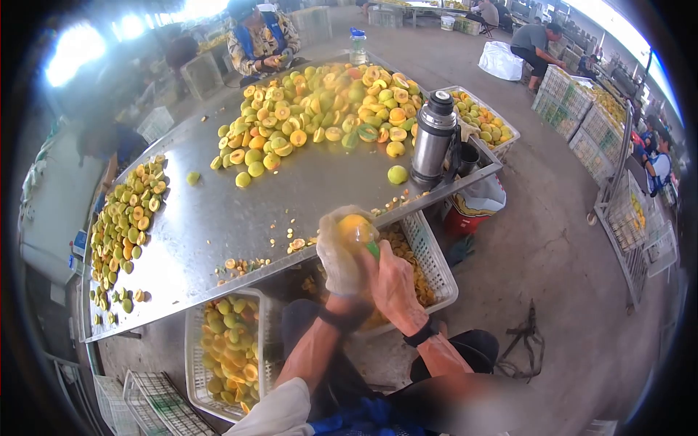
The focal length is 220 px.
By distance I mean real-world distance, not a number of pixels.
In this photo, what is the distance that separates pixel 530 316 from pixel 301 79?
5.670 feet

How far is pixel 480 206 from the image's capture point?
83.3 centimetres

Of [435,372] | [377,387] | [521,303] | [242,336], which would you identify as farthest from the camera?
[521,303]

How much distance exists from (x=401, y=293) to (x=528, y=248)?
113.4 cm

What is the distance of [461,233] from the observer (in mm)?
1000

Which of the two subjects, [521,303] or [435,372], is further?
[521,303]

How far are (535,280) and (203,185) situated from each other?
1667mm

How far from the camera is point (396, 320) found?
0.332m

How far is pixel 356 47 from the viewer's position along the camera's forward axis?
1.053 meters

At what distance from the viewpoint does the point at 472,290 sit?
2.937 feet

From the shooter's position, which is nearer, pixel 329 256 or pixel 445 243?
pixel 329 256

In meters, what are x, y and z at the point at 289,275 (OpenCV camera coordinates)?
(-0.284, 0.243, 0.915)

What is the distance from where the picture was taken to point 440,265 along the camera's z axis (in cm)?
69.0

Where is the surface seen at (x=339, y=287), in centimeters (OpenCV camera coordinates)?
(-2.5, 10.5, 33.6)

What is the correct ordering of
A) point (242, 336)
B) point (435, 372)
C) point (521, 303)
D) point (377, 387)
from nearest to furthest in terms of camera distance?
point (435, 372) < point (242, 336) < point (377, 387) < point (521, 303)

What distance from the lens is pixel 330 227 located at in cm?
33.1

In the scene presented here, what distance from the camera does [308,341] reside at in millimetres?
344

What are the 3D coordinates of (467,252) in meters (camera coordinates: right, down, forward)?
(0.536, 0.162, 0.971)

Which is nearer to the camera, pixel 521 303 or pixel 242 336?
pixel 242 336

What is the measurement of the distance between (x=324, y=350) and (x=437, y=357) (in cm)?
19.4

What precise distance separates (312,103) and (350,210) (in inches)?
25.88

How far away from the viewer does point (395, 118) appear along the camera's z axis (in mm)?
755

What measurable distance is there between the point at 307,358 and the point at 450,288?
0.501 meters
